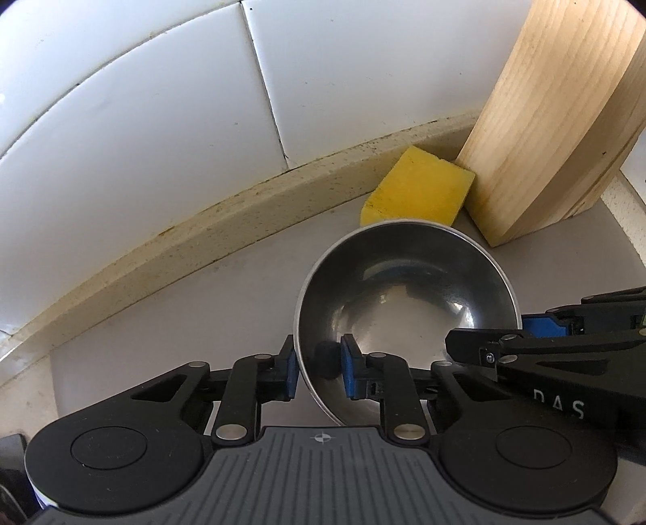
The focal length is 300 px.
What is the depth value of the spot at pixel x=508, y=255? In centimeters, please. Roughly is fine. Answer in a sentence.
I'd estimate 20 cm.
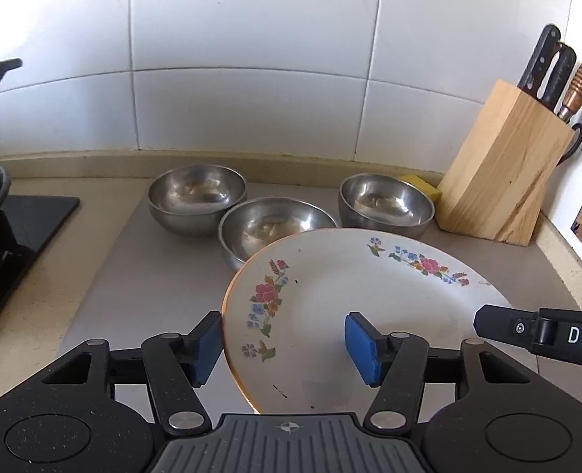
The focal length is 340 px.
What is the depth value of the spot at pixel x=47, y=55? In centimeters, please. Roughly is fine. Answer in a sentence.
I'd estimate 36 cm.
